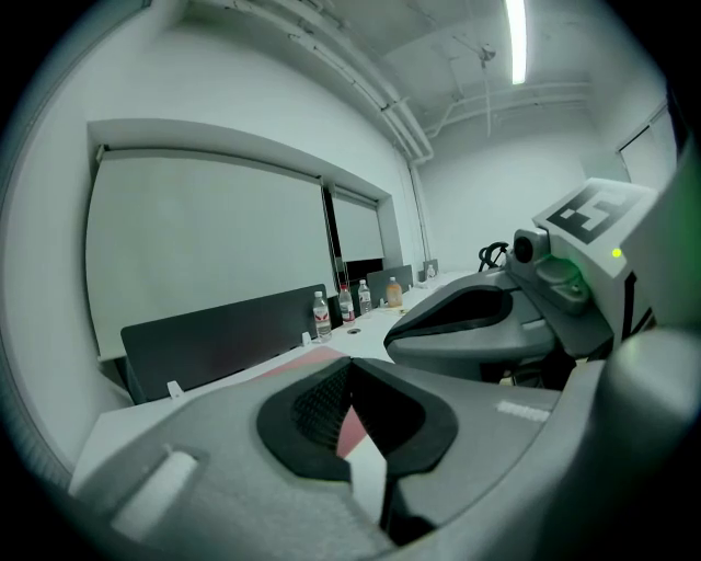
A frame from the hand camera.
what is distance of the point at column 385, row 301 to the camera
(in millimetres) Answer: 1202 millimetres
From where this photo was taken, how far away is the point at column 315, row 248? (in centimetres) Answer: 103.4 centimetres
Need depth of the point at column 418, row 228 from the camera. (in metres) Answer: 2.393 metres
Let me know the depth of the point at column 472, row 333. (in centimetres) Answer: 8.0 centimetres
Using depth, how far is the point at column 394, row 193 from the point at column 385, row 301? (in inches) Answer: 51.0 inches
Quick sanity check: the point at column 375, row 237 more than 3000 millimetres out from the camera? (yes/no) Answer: No
